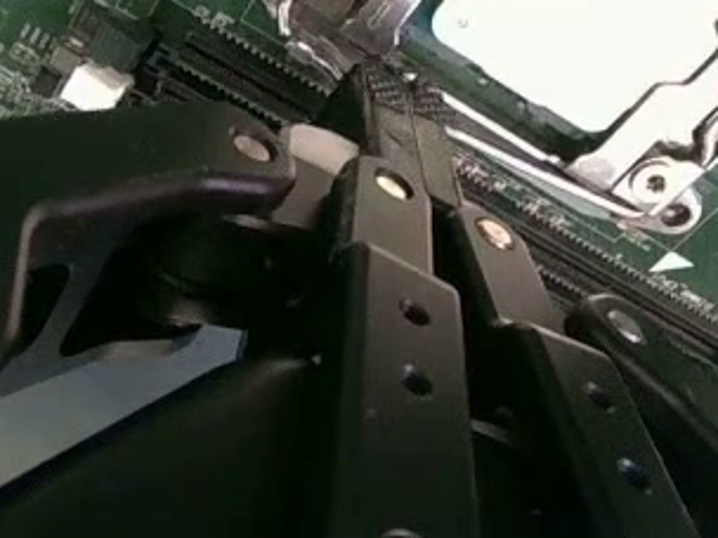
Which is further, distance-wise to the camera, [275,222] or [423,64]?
[423,64]

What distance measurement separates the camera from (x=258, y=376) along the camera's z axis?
0.280ft

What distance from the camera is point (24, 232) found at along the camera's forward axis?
0.260 ft

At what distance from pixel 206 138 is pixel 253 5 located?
0.060 metres

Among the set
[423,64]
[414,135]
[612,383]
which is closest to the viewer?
[612,383]

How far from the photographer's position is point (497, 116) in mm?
168

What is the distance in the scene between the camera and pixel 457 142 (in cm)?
17.3

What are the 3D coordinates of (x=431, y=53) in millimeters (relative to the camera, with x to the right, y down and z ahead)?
(12, -37, 158)

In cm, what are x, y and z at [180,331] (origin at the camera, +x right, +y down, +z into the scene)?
(-2.1, 0.7, 10.9)

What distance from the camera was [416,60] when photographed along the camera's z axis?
0.523ft

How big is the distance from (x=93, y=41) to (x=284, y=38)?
34mm

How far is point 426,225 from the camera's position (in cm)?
11.5

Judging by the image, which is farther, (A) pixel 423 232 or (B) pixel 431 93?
(B) pixel 431 93

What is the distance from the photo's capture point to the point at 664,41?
0.153m

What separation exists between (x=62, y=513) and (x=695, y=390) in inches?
3.04

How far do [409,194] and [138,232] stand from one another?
0.036m

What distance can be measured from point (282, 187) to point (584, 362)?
38 millimetres

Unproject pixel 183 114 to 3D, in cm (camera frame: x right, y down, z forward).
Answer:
(-2.0, -1.8, 10.7)

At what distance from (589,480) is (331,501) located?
0.027 meters

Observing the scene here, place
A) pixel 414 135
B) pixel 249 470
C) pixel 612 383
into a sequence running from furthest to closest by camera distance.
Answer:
pixel 414 135 > pixel 612 383 > pixel 249 470

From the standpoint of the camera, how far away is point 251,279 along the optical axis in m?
0.110

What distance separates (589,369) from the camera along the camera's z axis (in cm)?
10.0

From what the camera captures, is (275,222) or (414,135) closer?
(275,222)
